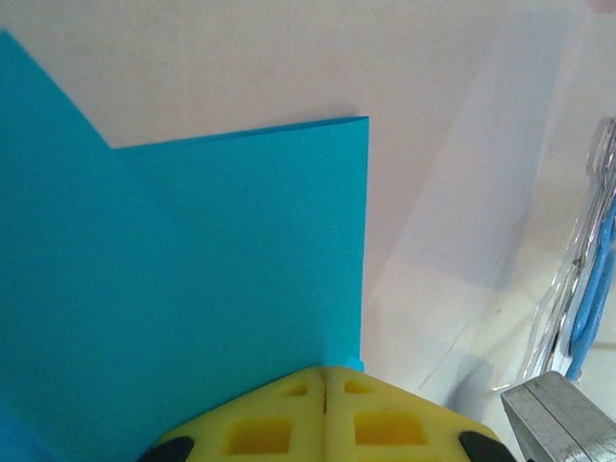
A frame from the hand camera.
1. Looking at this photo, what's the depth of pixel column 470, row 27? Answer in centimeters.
11.0 cm
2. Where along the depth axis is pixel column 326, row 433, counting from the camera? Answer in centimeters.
6.5 cm
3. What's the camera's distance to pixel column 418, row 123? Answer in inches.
4.0 in
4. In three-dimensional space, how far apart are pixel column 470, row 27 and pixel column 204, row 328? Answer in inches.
4.0 in
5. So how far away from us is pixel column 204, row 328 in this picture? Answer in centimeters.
6.6 cm
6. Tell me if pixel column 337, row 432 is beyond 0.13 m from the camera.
no
